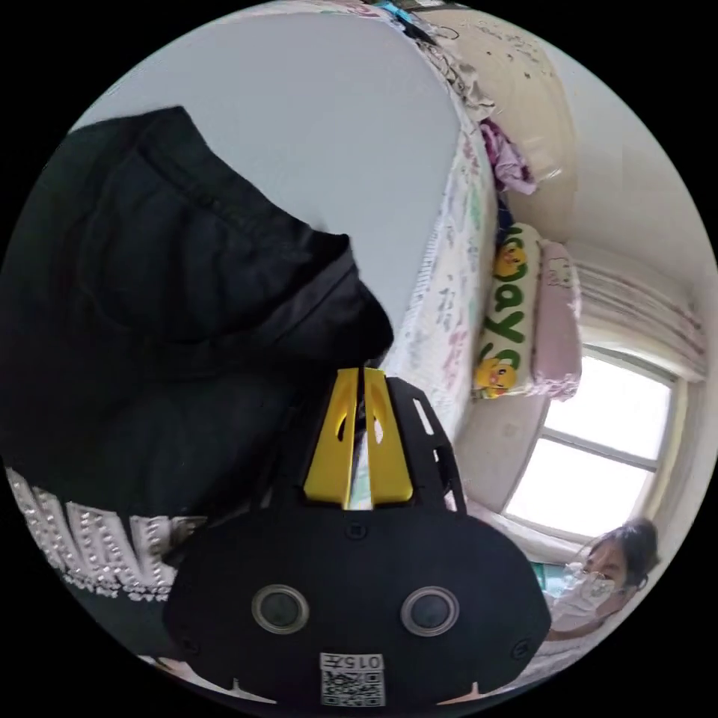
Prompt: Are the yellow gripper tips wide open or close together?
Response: Close together

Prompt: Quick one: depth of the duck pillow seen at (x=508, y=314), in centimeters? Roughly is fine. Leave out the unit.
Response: 88

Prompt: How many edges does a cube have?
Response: Twelve edges

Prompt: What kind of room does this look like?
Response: It looks like a bedroom, with a bed, pillows and a window.

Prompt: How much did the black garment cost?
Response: The photo doesn't show what the black garment cost, so I can't tell.

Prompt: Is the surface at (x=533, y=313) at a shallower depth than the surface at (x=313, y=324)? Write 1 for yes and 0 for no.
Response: 0

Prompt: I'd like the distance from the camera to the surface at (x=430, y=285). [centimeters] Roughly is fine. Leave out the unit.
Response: 36

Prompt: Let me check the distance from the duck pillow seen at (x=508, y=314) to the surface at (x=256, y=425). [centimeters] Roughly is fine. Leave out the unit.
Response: 114

